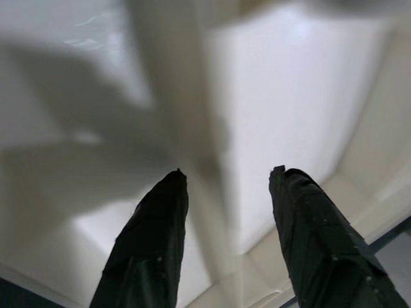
What's the camera depth reading for the point at (81, 230), in mm?

It's roughly 100mm from the lens.

Need depth of the point at (179, 176) from the camera. Measure in mm.

Estimated at 89mm.

what is distance of the point at (94, 141) to the camera
Measure in mm.

Close to 85mm.

Estimate the true distance between the point at (290, 263) and the point at (167, 218). Measure in mm.

It comes to 40mm.

